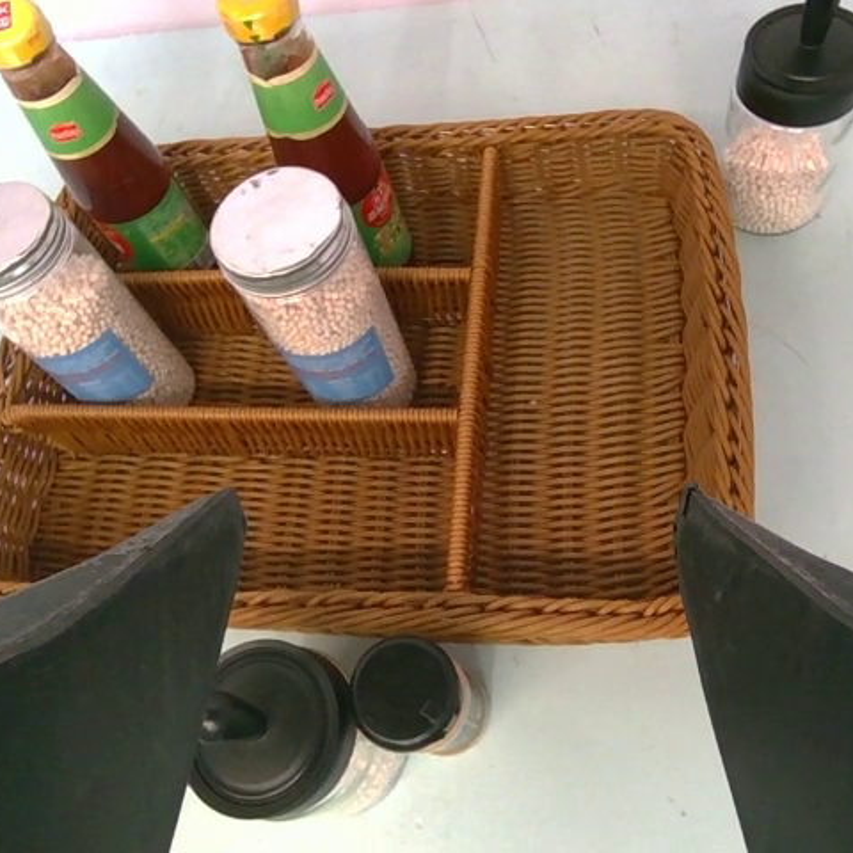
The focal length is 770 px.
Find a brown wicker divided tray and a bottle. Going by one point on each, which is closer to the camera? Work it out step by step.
Brown wicker divided tray: pixel (459, 516), depth ≈ 34.6 cm
Bottle: pixel (119, 178), depth ≈ 39.8 cm
Depths: 34.6 < 39.8
Closer: brown wicker divided tray
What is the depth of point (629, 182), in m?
0.464
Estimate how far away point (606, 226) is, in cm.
46.8
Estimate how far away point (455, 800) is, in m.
0.354
